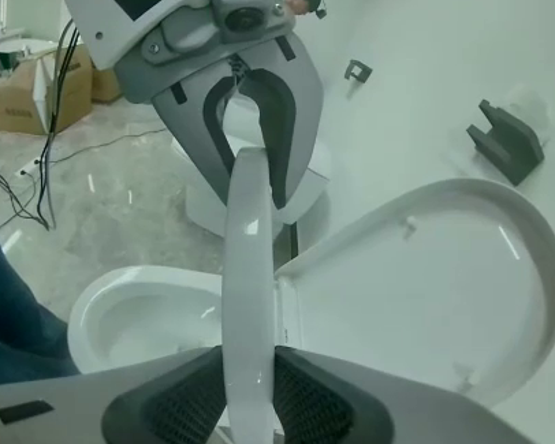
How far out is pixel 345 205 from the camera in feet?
3.22

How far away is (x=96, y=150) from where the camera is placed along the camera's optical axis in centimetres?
119.2

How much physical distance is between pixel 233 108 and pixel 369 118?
115.0 cm

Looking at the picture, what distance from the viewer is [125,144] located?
136.4 cm

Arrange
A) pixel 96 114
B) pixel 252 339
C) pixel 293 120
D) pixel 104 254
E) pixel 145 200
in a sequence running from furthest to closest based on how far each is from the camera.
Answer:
1. pixel 96 114
2. pixel 145 200
3. pixel 104 254
4. pixel 293 120
5. pixel 252 339

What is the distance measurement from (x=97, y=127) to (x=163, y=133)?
0.61 meters

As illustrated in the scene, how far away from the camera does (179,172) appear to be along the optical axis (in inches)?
36.78

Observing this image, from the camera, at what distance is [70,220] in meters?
0.79

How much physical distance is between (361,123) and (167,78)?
3.969ft

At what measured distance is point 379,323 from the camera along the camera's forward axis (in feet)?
1.06

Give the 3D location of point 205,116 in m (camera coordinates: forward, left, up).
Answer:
(0.111, 0.041, 0.063)

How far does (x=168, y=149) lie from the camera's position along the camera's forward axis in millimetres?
1528

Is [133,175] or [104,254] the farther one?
[133,175]

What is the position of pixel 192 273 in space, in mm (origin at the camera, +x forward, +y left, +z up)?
(482, 216, -131)

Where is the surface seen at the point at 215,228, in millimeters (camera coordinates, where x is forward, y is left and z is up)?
(1142, 356, -37)

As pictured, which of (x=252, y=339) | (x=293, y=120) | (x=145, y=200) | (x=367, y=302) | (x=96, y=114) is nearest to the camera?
(x=252, y=339)

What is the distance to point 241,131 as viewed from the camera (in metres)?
1.73

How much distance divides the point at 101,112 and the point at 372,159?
2.41m

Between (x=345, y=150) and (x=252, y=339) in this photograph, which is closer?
(x=252, y=339)

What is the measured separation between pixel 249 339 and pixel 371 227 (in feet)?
1.26

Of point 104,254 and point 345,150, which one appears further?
point 345,150

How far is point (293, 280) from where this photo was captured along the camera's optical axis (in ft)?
1.82

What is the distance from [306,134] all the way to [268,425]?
0.18 meters
